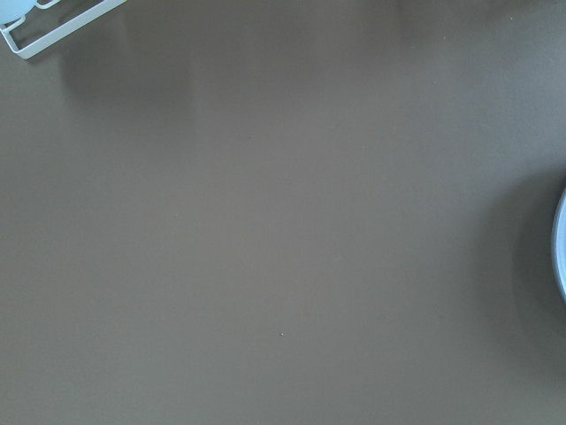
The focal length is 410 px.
distance camera pixel column 185, row 43
[A] 830 millimeters
[B] 389 millimeters
Answer: [B]
Give an estimate of the distance between pixel column 271, row 112 and pixel column 78, row 320.
[A] 567 millimeters
[B] 264 millimeters
[C] 1220 millimeters
[D] 123 millimeters
Answer: [B]
Give me the range from the camera to pixel column 108, row 169.
[A] 190 millimeters
[B] 385 millimeters
Answer: [B]
Estimate the distance between the camera and pixel column 271, row 112.
[A] 209 millimeters
[B] 388 millimeters
Answer: [B]
Tell me how far it is between pixel column 108, row 169 and pixel column 504, row 192.
[A] 239 millimeters
[B] 372 millimeters
Answer: [B]
need distance pixel column 483, row 304 to pixel column 185, row 43
[A] 192 millimeters
[B] 371 millimeters
[C] 99 millimeters
Answer: [B]
depth of pixel column 504, row 192
[A] 186 millimeters
[B] 387 millimeters
Answer: [B]
Depth estimate for pixel column 411, row 250, please.
[A] 384 millimeters
[B] 1838 millimeters
[C] 841 millimeters
Answer: [A]
